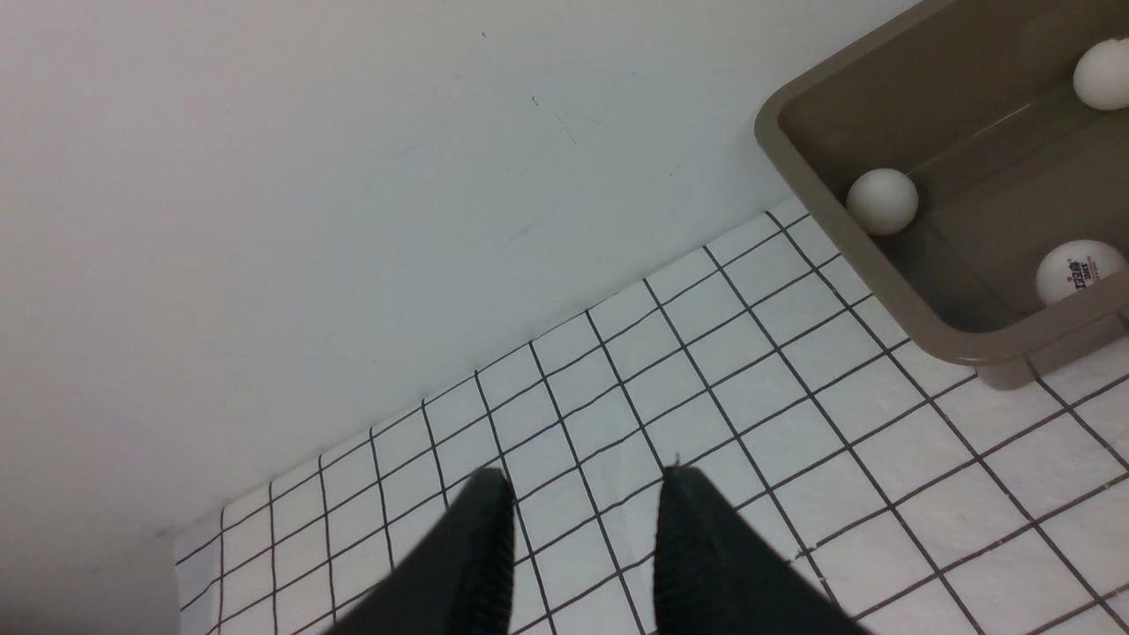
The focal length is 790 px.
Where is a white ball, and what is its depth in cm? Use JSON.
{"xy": [884, 192], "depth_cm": 47.1}
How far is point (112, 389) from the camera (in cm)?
53.6
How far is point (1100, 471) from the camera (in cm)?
36.7
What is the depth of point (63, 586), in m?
0.663
